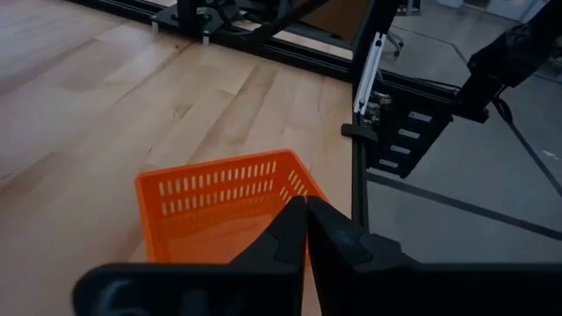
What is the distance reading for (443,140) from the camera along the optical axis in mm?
2298

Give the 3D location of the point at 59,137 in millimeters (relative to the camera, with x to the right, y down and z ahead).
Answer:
(-259, -27, 325)

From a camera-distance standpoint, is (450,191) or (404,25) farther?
(404,25)

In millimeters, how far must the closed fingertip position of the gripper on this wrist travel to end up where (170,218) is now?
209

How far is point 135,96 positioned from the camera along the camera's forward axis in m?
0.410

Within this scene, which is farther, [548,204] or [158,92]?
[548,204]

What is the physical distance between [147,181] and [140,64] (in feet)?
1.048

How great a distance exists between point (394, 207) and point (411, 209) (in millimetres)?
107

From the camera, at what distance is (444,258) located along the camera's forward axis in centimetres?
143.4

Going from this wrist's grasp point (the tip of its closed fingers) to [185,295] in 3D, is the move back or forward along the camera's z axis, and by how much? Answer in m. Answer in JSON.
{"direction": "back", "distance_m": 0.075}

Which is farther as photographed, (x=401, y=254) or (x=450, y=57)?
(x=450, y=57)

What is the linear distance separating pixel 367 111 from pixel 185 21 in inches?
16.67

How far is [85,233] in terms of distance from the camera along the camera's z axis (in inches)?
9.98

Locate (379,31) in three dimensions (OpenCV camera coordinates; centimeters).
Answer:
(18.0, -24.1, 52.5)

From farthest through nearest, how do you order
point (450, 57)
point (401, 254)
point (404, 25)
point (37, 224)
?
1. point (404, 25)
2. point (450, 57)
3. point (37, 224)
4. point (401, 254)

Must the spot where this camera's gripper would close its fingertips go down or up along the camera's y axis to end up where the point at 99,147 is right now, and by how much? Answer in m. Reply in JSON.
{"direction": "up", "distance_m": 0.034}

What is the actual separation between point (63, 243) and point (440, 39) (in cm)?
513.6

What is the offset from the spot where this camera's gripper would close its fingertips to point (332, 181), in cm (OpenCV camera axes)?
(5.4, 0.7, 26.3)

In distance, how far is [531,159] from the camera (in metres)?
2.408

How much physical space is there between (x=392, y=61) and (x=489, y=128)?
49.20 inches

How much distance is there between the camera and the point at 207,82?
0.480m

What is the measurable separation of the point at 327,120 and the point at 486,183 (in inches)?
81.03

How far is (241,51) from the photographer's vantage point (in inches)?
23.27

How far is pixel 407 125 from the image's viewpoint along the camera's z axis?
623 millimetres

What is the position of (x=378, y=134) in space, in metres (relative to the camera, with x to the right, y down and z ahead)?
(0.220, -0.060, 0.652)

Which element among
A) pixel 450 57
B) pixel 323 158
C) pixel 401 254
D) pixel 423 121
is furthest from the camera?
pixel 450 57

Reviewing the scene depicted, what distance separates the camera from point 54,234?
0.247 metres
